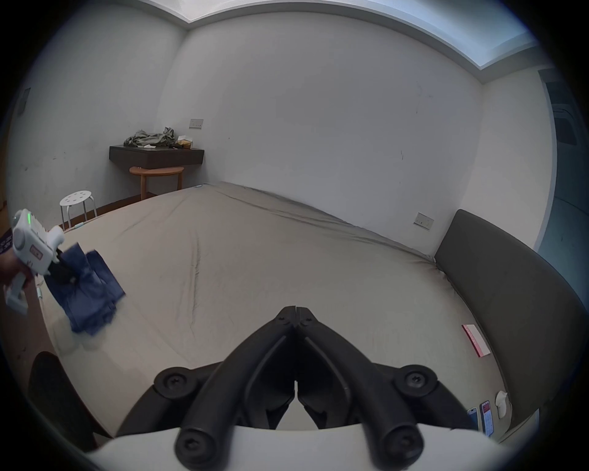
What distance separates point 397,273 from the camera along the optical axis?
797mm

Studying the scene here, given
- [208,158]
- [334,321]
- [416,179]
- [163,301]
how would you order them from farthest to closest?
[208,158], [416,179], [334,321], [163,301]

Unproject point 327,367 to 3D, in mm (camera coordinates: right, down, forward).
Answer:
(14, 56, 60)

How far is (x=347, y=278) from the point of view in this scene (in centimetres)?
65.0

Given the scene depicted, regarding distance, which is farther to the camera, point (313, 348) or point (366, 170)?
point (366, 170)

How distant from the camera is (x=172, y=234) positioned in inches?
22.32

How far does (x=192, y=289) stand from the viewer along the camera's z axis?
399 mm

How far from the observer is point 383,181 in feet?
3.78

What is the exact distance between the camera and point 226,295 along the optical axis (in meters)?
0.42

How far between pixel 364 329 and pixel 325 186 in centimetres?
105.7

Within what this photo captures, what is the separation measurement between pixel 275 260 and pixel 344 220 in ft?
2.81

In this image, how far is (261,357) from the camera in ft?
0.20

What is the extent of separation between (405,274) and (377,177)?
0.73 meters

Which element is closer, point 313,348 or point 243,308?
point 313,348

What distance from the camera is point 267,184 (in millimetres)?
1374

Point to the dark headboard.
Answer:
[497, 286]

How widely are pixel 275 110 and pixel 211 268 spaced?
1248mm

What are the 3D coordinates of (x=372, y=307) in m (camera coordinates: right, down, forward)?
(0.267, 0.244, 0.528)
